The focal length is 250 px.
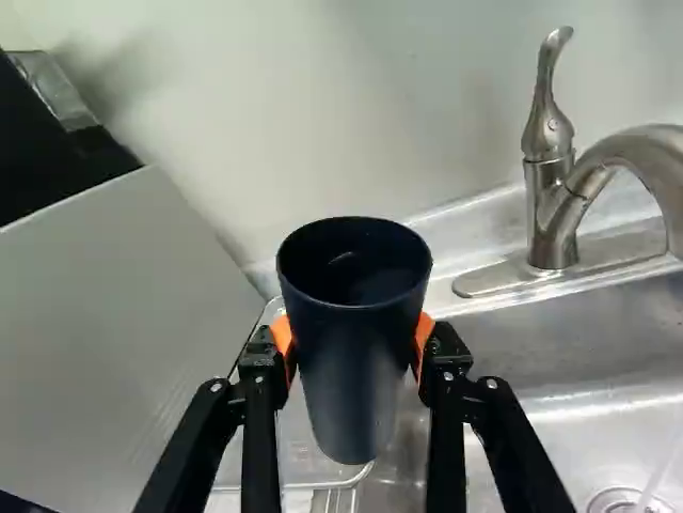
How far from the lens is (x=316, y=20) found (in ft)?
1.02

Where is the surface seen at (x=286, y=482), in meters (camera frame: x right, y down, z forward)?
(-0.064, 0.212, 0.247)

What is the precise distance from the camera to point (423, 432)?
32.3 cm

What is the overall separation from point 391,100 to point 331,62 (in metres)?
0.09

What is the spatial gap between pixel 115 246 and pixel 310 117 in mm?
301

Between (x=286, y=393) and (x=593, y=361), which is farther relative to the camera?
(x=593, y=361)

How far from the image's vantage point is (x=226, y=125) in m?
0.39

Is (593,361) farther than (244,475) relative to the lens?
Yes

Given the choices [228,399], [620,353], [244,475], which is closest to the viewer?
[244,475]

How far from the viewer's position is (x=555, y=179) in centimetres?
27.0

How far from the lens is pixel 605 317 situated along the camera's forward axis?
324 mm

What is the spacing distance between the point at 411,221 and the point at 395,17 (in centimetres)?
26.3

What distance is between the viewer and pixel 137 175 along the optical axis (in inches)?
13.24

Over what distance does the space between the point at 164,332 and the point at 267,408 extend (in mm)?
291

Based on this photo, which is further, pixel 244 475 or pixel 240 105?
pixel 240 105

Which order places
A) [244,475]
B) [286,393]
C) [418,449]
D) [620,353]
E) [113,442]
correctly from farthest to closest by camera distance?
[620,353] > [418,449] > [113,442] > [286,393] > [244,475]

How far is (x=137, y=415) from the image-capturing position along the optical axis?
270 mm

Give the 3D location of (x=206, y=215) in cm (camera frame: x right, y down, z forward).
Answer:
(-27.9, -9.7, 49.1)

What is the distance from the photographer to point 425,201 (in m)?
0.43

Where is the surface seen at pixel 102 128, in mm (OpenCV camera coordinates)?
(-338, -186, 339)

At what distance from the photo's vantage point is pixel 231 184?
1.476 feet

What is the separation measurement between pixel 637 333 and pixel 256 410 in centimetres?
47.5

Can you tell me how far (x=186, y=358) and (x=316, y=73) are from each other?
0.42 meters
